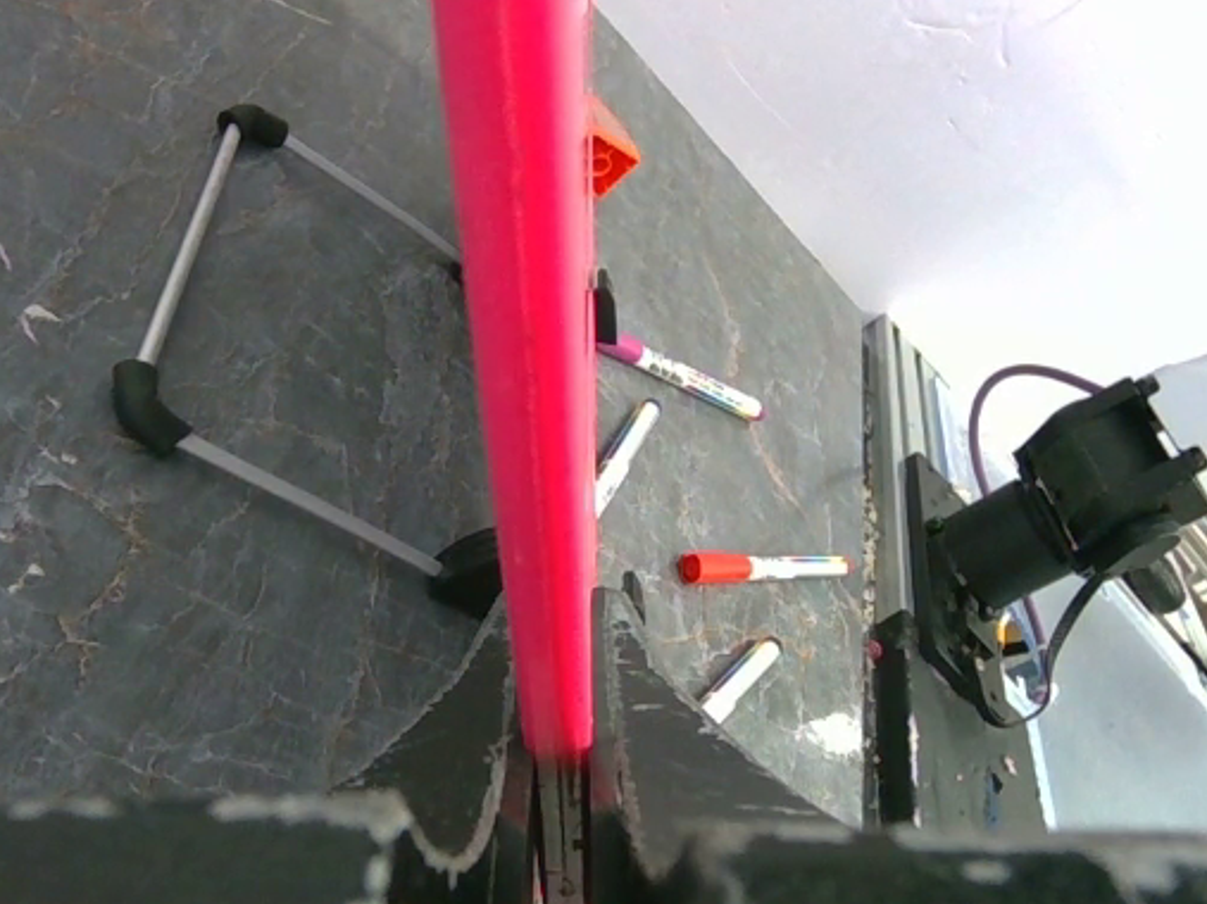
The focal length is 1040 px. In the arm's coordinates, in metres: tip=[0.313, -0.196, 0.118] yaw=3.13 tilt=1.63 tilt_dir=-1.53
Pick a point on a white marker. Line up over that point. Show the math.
White marker: at (763, 650)
Spot straight below the gripper: (209, 866)
Offset right in the picture ≈ 0.196 m
Offset up in the picture ≈ 0.142 m
Picture right, in the arm's axes = (cos(yaw), sin(yaw)) = (cos(3.13), sin(3.13)) = (-1.000, 0.012)
Picture up, in the arm's axes = (-sin(yaw), cos(yaw)) = (-0.012, -1.000)
Move = offset right × picture right + offset up × picture up = 0.196 × (-1.000, 0.012) + 0.142 × (-0.012, -1.000) = (-0.198, -0.140) m
Goal = tip + move = (0.313, -0.196) + (-0.198, -0.140) = (0.115, -0.336) m
Distance to move = √((-0.198)² + (-0.140)²) = 0.242 m
Already lined up (within 0.02 m)? 0.242 ≥ 0.02, so no
